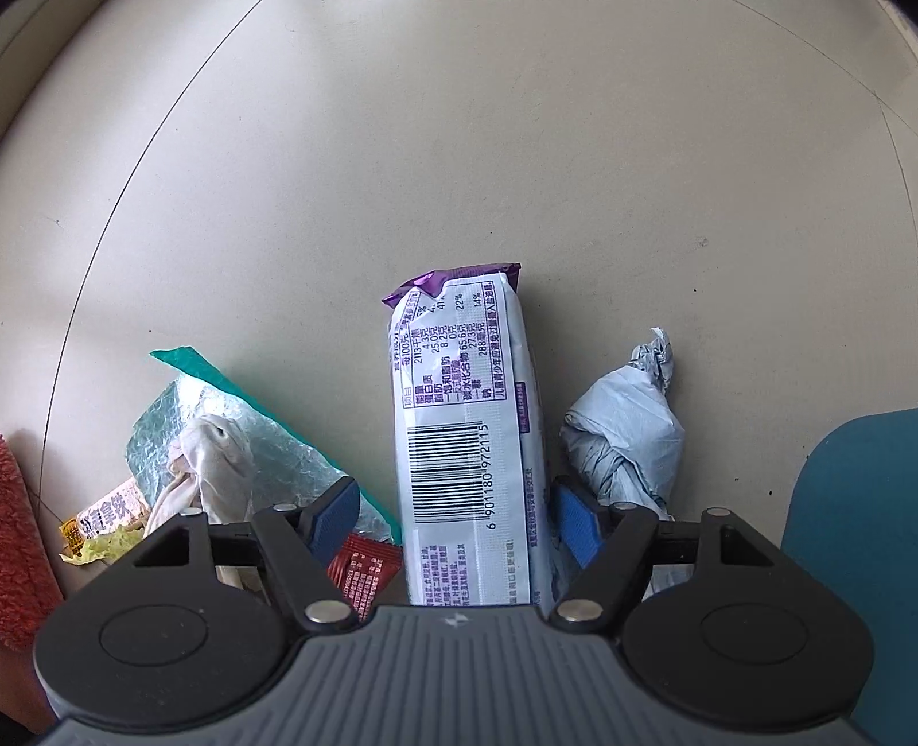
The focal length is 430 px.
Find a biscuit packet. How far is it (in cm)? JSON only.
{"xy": [459, 436], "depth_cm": 12.9}
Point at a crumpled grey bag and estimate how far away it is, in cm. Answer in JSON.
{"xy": [626, 436], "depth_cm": 14.1}
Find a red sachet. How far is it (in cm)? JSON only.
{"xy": [365, 566], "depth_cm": 16.1}
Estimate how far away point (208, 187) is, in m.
0.208
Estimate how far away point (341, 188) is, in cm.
20.2
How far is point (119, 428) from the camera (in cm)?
19.6
